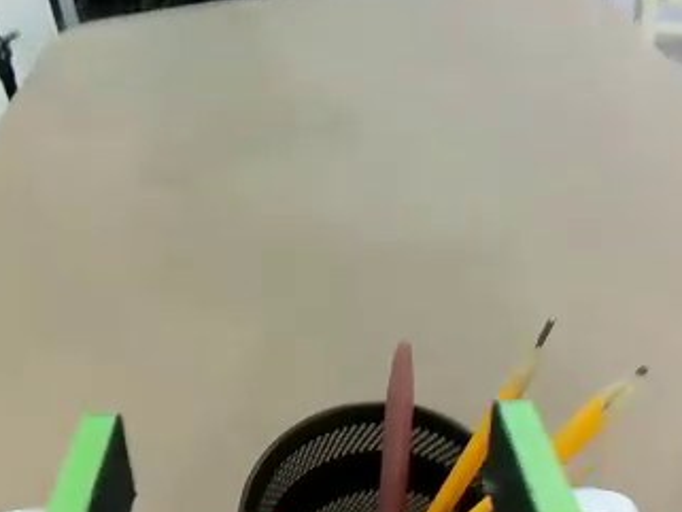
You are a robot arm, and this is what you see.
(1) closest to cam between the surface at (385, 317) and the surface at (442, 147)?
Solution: The surface at (385, 317).
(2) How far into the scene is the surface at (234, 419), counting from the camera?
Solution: 15.0 inches.
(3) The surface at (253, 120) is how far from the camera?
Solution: 23.7 inches.
